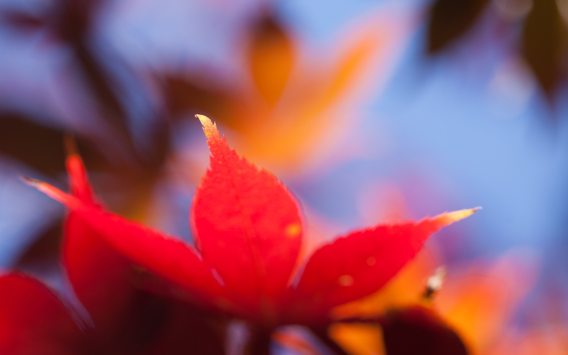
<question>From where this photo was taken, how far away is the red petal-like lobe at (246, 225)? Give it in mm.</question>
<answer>111 millimetres</answer>
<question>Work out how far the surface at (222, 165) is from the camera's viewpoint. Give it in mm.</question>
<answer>101 millimetres</answer>
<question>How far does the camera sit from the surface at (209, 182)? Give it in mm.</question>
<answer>103 millimetres</answer>
